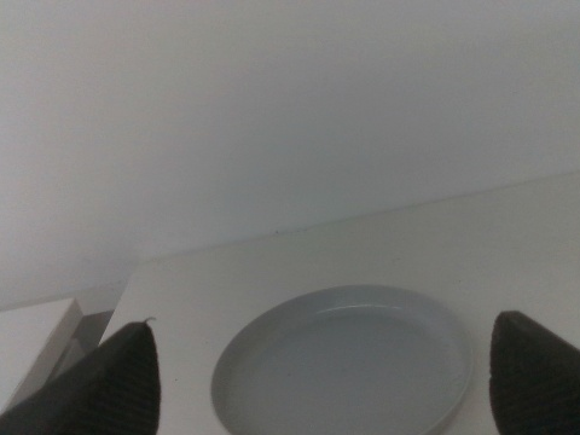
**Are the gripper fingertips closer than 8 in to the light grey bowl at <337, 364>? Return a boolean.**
False

